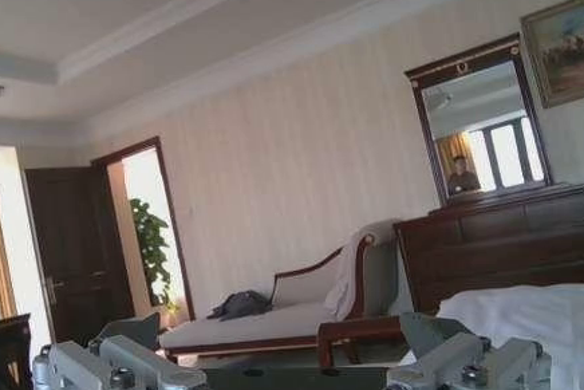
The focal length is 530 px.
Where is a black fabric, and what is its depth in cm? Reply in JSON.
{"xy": [243, 304], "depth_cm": 409.3}
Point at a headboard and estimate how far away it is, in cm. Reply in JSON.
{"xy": [547, 235], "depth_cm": 291.5}
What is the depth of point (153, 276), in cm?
548.6
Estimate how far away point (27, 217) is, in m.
4.723
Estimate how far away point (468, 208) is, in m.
3.123
